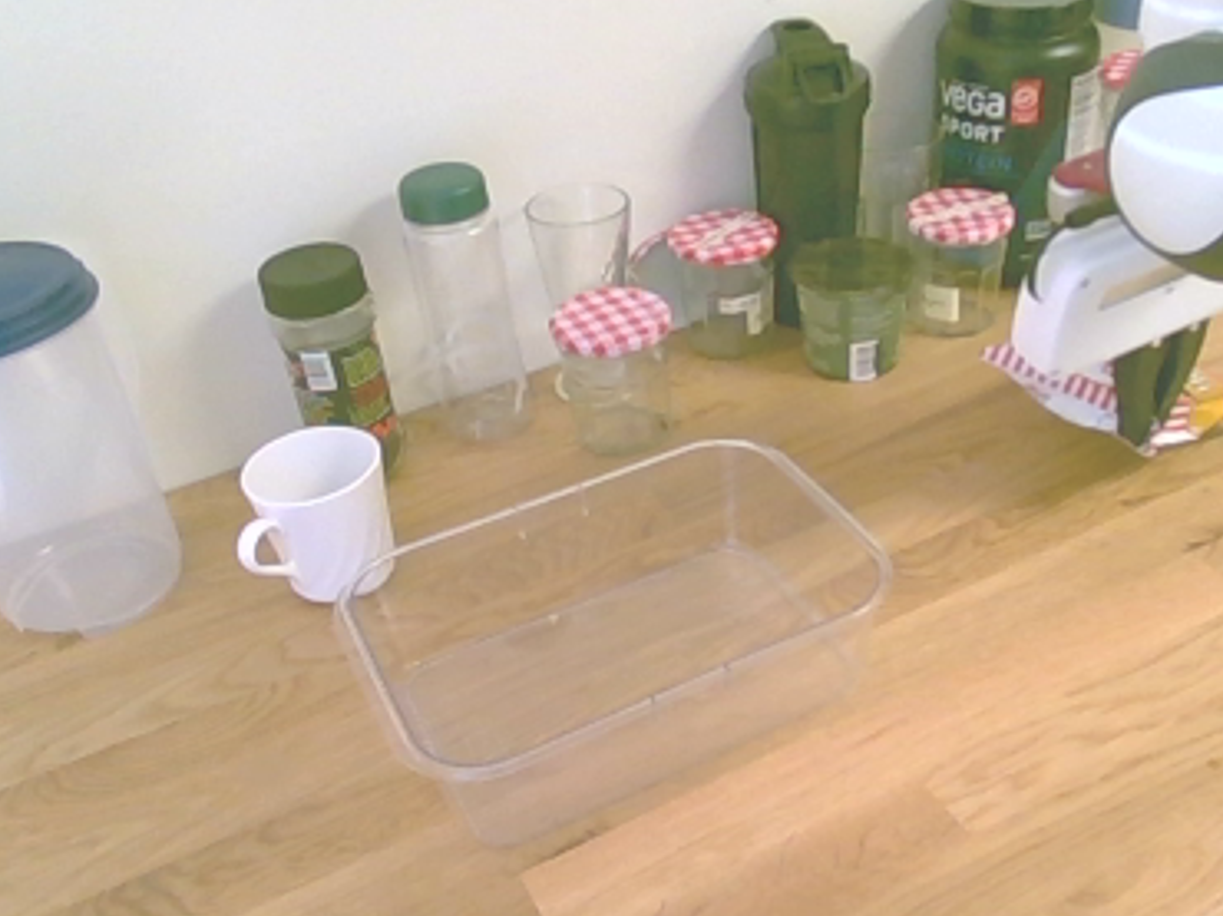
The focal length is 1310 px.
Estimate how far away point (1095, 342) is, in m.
0.688
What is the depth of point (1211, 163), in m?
0.491
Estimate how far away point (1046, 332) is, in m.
0.671
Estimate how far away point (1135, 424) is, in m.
0.780
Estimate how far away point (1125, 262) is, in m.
0.658
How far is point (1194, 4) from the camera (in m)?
0.574
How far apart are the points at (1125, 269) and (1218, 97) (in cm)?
18.2
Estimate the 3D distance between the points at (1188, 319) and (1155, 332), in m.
0.023
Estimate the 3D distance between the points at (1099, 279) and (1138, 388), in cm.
12.0
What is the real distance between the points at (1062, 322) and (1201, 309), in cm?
10.2
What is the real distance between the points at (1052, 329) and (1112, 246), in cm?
5.0
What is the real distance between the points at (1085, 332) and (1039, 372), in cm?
3.1
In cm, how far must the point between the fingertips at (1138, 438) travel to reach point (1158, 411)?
3.3
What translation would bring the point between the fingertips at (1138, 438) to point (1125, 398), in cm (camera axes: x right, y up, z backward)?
-1.6, 2.2, 2.6
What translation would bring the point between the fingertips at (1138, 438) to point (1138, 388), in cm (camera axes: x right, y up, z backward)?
-1.5, 2.6, 4.6
